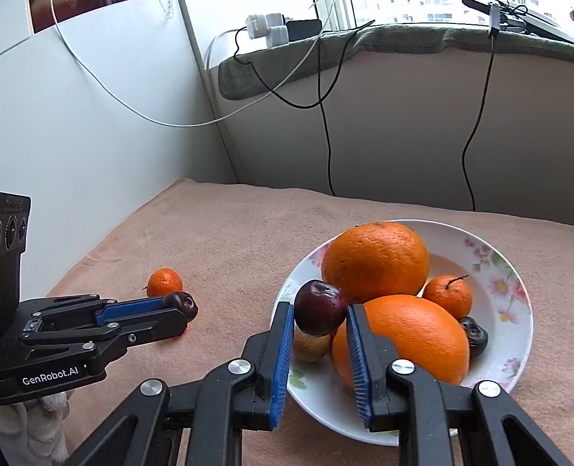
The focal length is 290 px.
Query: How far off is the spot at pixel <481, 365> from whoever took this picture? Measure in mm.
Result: 131
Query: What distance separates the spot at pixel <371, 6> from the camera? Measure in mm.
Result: 866
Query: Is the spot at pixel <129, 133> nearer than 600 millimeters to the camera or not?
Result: yes
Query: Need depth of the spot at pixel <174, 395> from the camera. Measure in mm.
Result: 70
